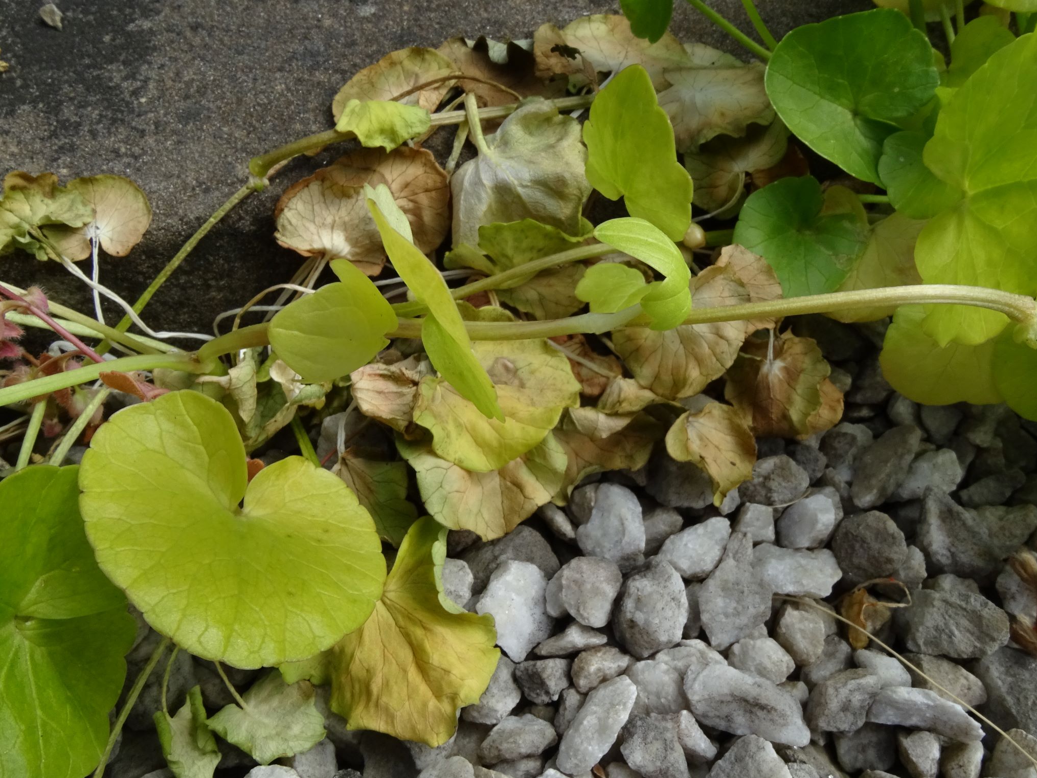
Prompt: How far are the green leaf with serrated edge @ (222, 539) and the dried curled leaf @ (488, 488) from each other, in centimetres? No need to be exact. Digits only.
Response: 5

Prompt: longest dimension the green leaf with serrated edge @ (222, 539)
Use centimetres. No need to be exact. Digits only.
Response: 4

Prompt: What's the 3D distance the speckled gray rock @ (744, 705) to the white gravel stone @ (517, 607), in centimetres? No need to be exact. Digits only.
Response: 4

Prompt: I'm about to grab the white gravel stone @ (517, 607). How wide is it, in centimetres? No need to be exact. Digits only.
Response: 1

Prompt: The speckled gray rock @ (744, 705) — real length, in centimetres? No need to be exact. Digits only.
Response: 2

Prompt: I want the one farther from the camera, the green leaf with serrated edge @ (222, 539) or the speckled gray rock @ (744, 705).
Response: speckled gray rock

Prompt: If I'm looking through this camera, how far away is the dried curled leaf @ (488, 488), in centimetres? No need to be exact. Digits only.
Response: 18

